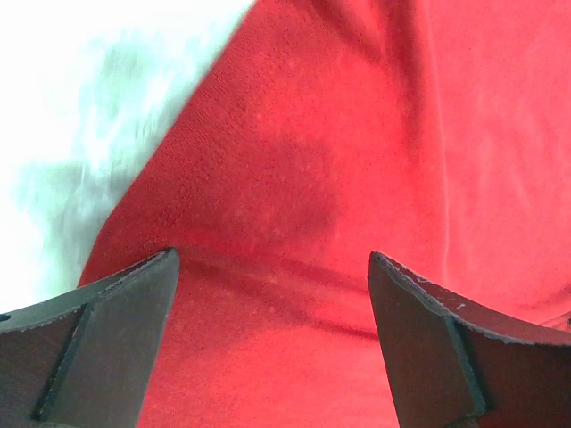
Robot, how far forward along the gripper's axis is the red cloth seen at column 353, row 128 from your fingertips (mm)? Around 62 millimetres to go.
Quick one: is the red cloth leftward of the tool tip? no
